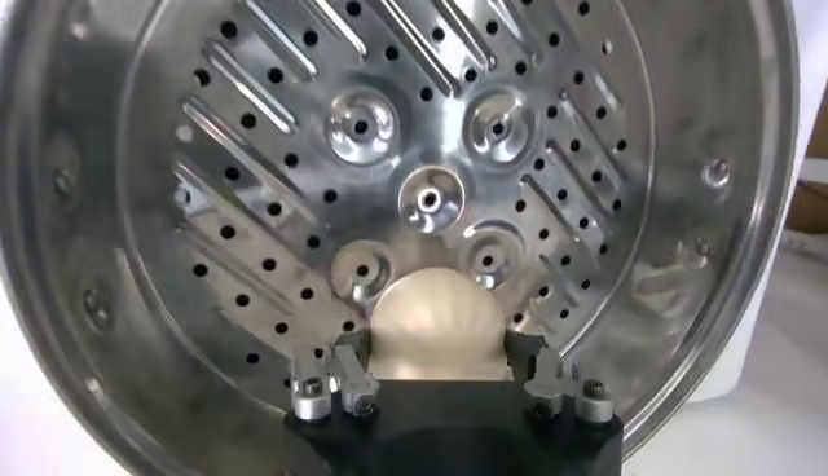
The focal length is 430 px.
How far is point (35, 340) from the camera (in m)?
0.122
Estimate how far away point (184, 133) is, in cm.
17.7
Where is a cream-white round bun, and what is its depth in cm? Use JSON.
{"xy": [434, 326], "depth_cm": 21.7}
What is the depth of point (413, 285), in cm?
22.8
